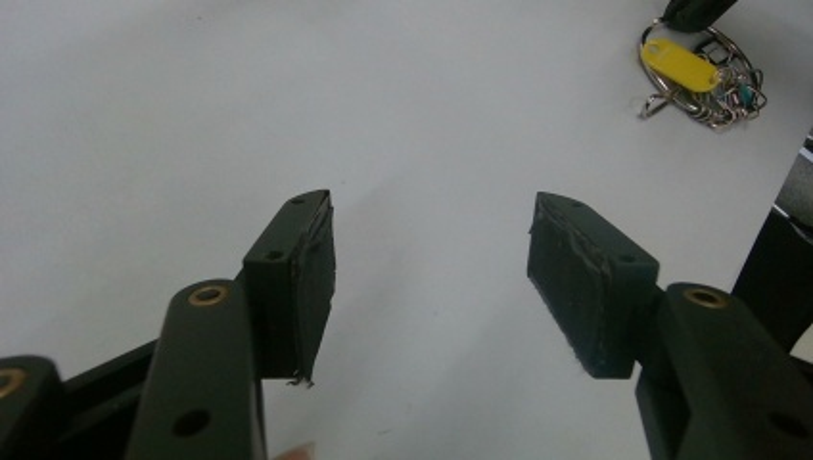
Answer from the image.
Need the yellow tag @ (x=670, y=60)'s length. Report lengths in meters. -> I'd say 0.046 m.
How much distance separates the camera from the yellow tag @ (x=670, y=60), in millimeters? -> I'd say 249 mm.
